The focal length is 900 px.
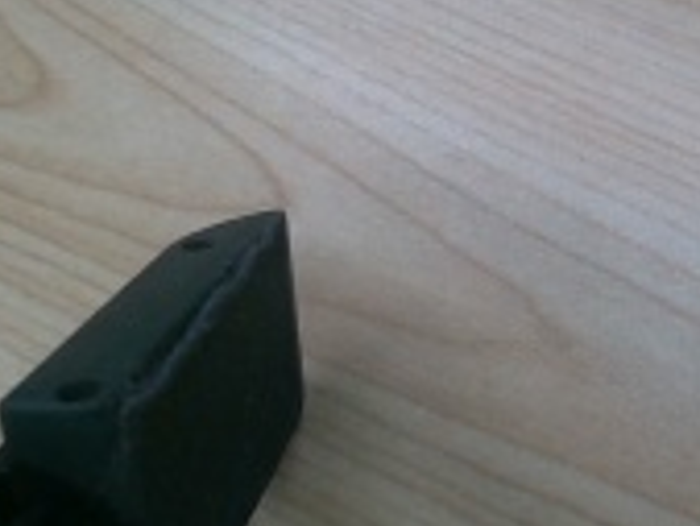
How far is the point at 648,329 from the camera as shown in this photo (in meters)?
0.104

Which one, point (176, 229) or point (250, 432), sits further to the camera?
point (176, 229)

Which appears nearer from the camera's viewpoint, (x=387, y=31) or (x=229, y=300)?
(x=229, y=300)

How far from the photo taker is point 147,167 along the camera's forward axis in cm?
12.8

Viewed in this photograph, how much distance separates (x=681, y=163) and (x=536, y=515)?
0.048 metres

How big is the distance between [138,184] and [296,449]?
0.141 ft

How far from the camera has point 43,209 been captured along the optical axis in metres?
0.128

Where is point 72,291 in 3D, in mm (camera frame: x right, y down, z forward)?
(-33, 3, 122)

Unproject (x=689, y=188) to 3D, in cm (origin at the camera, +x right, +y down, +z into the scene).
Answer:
(4.4, -0.9, 11.0)

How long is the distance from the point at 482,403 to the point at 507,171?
0.102 feet

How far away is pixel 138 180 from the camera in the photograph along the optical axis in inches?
5.01

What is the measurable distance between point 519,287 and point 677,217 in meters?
0.022

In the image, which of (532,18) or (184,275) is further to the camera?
(532,18)

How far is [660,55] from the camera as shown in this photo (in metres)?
0.120

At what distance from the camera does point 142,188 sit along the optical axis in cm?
12.6

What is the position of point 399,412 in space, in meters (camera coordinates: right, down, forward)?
(0.006, 0.017, 0.106)

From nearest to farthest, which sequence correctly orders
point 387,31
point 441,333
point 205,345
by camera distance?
point 205,345, point 441,333, point 387,31

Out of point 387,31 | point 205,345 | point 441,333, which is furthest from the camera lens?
point 387,31

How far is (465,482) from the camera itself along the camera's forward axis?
0.101 meters

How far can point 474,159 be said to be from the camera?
118mm

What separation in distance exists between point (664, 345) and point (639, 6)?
0.052 meters

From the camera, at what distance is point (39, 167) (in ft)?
0.430

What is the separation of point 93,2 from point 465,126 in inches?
2.39
